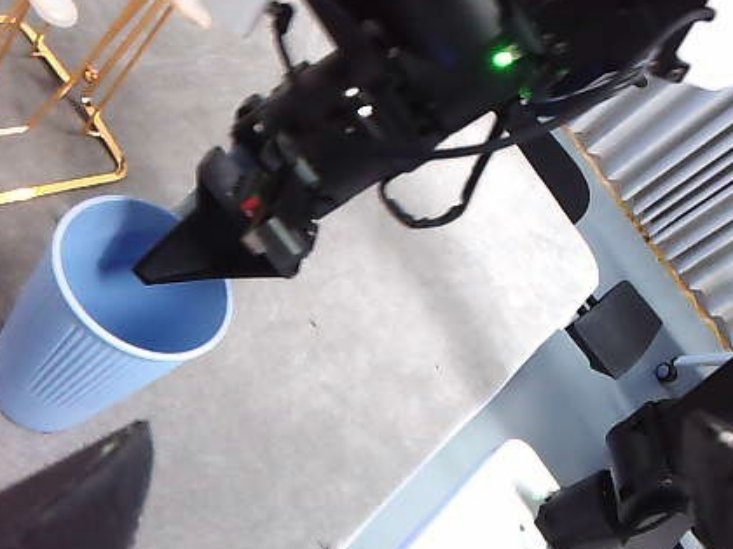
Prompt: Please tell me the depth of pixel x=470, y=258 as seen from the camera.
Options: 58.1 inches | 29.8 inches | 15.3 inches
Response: 29.8 inches

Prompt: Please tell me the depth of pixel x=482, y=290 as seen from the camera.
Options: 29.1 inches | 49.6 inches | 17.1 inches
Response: 29.1 inches

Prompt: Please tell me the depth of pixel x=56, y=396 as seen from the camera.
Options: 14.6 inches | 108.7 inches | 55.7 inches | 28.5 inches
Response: 14.6 inches

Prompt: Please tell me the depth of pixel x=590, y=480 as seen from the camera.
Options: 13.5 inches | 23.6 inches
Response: 23.6 inches

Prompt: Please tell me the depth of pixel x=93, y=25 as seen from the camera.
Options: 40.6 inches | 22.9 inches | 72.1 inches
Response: 22.9 inches

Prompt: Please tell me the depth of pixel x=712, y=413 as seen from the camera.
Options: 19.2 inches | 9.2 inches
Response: 19.2 inches

